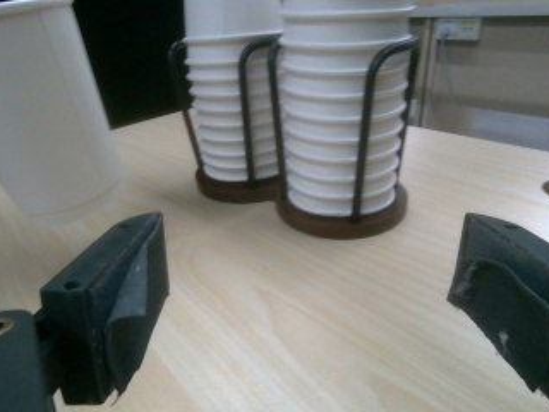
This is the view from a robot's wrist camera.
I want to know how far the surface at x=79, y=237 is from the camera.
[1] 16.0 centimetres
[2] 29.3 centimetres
2

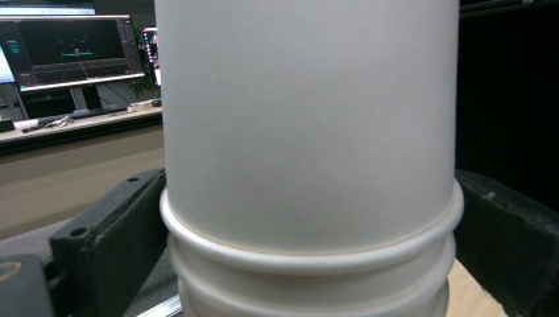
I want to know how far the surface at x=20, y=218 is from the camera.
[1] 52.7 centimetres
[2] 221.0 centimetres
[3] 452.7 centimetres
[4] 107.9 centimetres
4

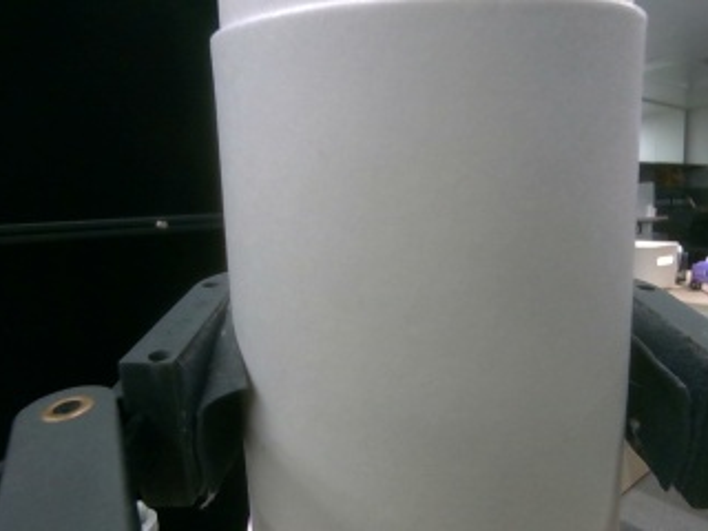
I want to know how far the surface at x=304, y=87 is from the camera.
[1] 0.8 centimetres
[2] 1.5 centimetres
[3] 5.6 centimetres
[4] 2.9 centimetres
3

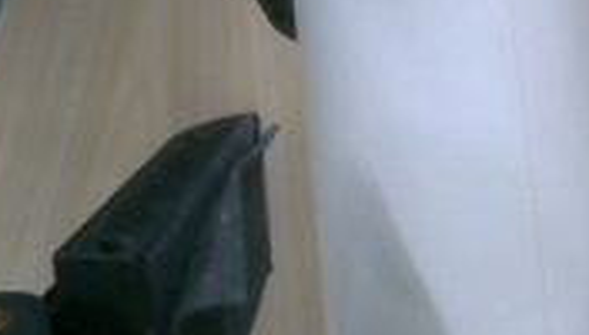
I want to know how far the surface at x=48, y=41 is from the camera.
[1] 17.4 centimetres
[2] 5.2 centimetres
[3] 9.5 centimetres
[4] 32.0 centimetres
4

